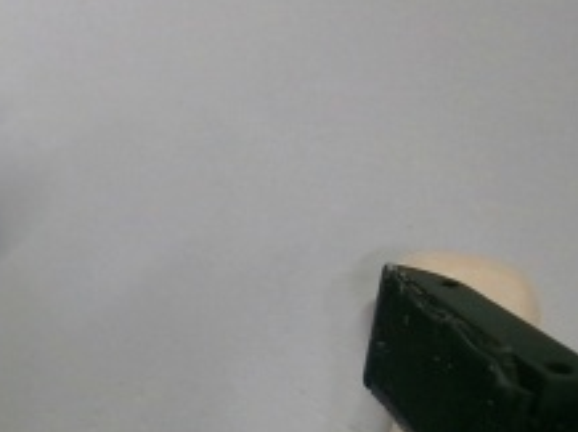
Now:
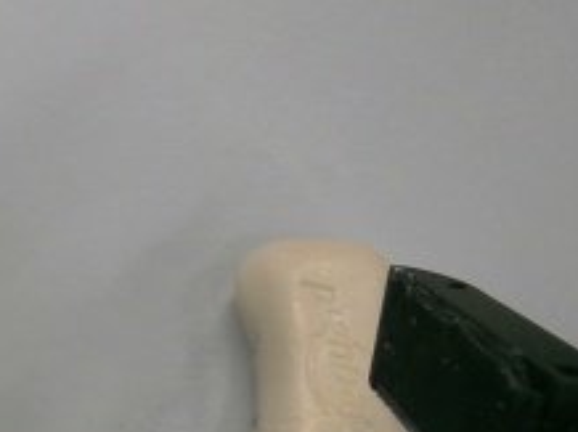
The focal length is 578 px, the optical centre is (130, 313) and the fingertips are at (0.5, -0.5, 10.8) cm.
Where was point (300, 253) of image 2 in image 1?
[442, 263]
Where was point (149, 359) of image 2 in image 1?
[291, 346]
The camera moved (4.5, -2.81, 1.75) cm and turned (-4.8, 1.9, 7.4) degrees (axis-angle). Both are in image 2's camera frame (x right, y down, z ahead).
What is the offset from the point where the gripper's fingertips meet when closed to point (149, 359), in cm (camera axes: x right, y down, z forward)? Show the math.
Match in image 1: (291, 346)
Lens distortion: small
With the camera's turn undone = (291, 346) rotated by (4.8, -1.9, -7.4) degrees = (270, 278)
Parallax in x = 270 - 149 = 121 px
Pixels from centre = 270 - 130 = 140 px
Depth = (focal length * move right - pixels from centre * move ahead) / parallax = (578 * 4.5 - 140 * 1.75) / 121 = (2601 - 245) / 121 = 2356 / 121 = 19.5 cm
Right of the camera = (x - centre x) * depth / focal length = (149 - 130) * 19.5 / 578 = 0.6 cm
Down from the camera = (y - centre y) * depth / focal length = (359 - 313) * 19.5 / 578 = 1.6 cm
Offset = (right, down, depth) - fingertips = (0.6, 1.6, 19.5) - (0.5, -0.5, 10.8) = (0.1, 2.1, 8.7) cm
If I closed now, would that point be between the fingertips? no
